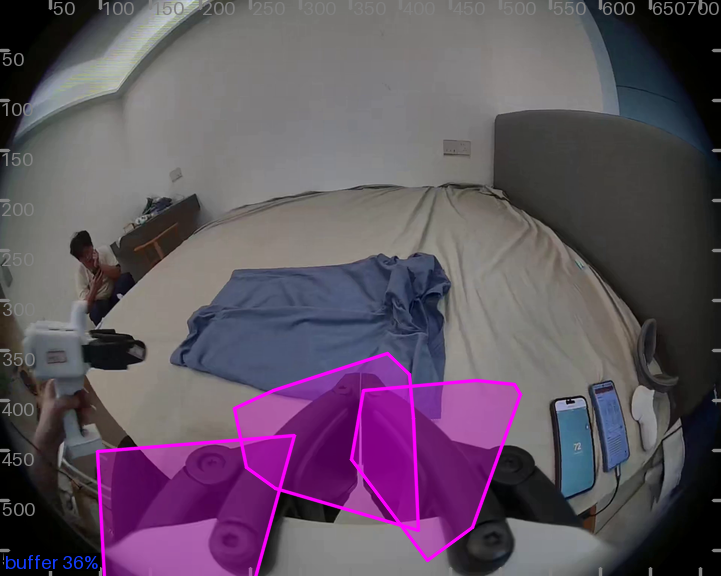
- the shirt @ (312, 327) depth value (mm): 385
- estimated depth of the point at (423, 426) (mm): 64
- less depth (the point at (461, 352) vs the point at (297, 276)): point at (461, 352)
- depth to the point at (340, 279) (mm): 494
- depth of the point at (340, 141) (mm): 1103
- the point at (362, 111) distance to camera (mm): 972
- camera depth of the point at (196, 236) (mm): 1079
